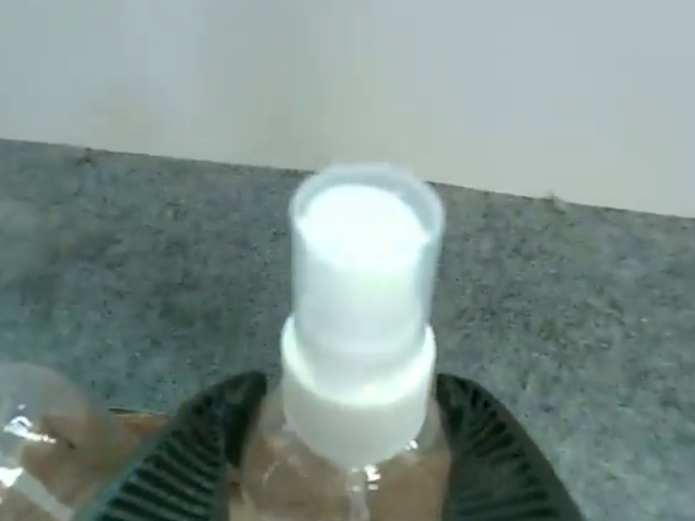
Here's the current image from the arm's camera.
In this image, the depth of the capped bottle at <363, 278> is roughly 7.4 cm.
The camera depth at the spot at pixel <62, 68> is 26.8 cm.
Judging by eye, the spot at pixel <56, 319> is 23.7 cm from the camera.
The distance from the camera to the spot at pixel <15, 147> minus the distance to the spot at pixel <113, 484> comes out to 22.2 cm.
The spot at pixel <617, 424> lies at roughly 19.8 cm from the camera.
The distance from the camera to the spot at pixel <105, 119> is 28.6 cm.
